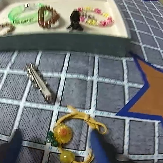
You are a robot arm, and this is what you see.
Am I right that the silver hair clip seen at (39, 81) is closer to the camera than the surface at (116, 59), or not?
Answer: Yes
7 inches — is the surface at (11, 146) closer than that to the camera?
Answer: Yes
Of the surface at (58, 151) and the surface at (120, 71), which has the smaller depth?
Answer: The surface at (58, 151)
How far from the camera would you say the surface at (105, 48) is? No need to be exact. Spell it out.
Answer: Seven inches
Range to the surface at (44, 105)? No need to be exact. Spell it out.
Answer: Six inches
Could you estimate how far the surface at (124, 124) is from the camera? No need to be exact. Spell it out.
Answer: Five inches
